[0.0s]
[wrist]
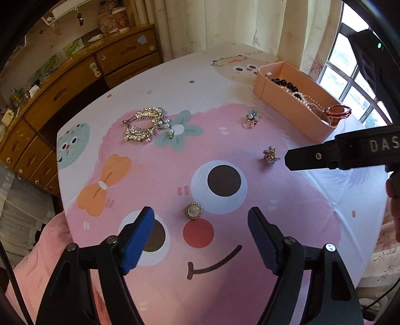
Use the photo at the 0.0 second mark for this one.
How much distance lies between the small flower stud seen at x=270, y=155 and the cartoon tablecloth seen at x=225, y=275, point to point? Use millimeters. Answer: Approx. 156 mm
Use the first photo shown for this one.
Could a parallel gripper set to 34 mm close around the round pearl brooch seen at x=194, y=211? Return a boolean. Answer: True
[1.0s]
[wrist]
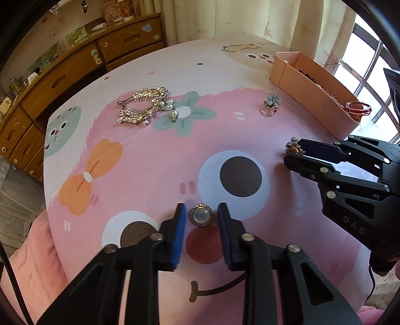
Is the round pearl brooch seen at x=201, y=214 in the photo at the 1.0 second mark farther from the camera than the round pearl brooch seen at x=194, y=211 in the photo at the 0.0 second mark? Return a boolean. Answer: False
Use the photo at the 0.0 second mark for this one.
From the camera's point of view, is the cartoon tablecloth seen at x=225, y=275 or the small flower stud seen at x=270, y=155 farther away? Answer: The small flower stud
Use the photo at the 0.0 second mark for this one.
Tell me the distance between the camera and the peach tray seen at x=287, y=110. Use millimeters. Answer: Approx. 215 mm
